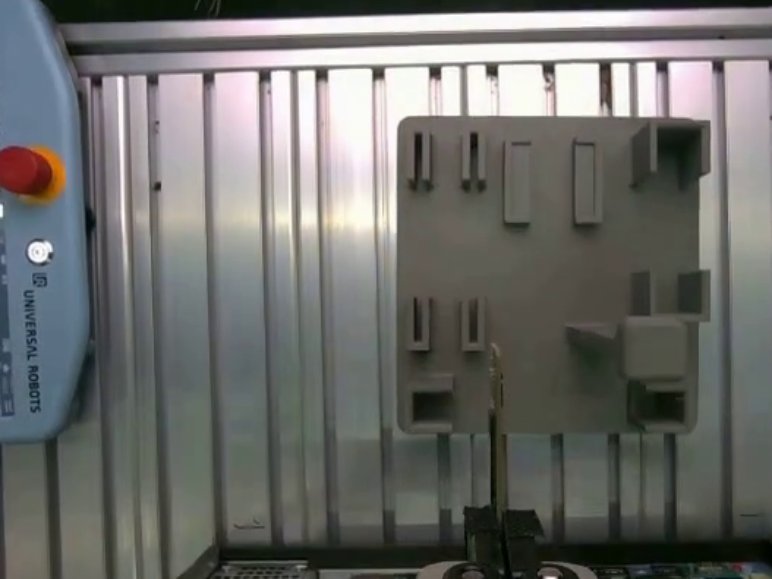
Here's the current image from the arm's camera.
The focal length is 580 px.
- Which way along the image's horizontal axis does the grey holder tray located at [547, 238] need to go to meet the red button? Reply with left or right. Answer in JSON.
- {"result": "left"}
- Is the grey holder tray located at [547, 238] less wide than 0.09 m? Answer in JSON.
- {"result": false}
